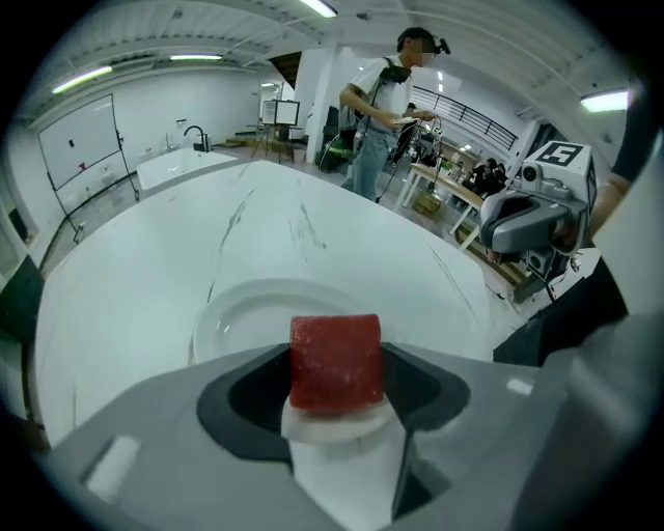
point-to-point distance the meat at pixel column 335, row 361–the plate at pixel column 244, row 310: 3.7 inches.
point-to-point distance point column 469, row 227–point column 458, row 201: 27.0 inches.
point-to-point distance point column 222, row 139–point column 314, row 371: 257.5 inches.
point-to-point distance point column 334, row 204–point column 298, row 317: 10.7 inches.
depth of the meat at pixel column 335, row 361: 3.4 inches.
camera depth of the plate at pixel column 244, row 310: 5.1 inches.
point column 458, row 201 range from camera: 98.3 inches.
